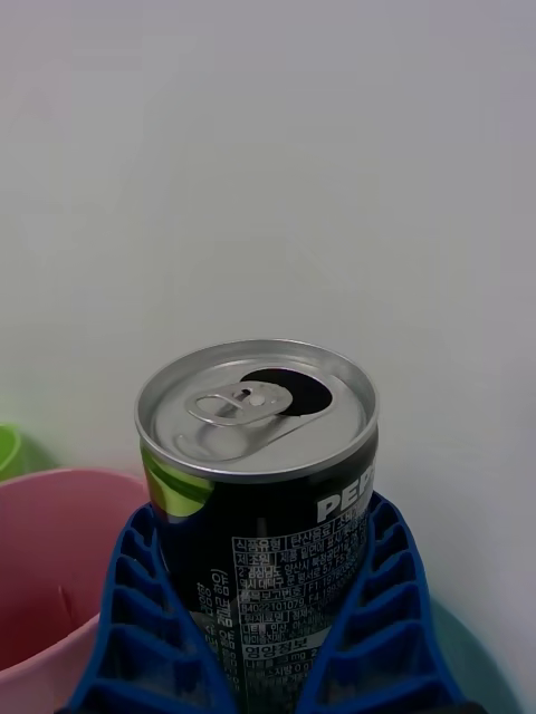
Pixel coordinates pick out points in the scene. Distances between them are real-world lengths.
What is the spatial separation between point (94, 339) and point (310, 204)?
0.619 feet

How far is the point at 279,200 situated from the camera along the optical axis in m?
0.210

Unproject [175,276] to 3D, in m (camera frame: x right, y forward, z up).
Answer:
(-0.051, 0.256, 0.049)

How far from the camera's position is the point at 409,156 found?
0.590 feet

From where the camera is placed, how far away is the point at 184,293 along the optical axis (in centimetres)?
25.7

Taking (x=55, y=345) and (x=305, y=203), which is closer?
(x=305, y=203)

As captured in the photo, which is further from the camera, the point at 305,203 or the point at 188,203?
the point at 188,203

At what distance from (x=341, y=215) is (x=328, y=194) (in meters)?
0.011

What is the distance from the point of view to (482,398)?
0.192 m

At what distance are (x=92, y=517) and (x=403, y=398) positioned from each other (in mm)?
247

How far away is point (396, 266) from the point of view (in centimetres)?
19.4

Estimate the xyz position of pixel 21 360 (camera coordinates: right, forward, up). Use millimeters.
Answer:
(-207, 374, 0)

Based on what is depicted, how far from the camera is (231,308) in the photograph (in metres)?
0.243

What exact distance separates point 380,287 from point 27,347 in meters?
0.300

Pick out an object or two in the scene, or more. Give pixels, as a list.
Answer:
- can [262, 491]

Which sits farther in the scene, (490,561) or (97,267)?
(97,267)

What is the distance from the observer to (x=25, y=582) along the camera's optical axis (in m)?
0.324

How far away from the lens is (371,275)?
0.657 ft
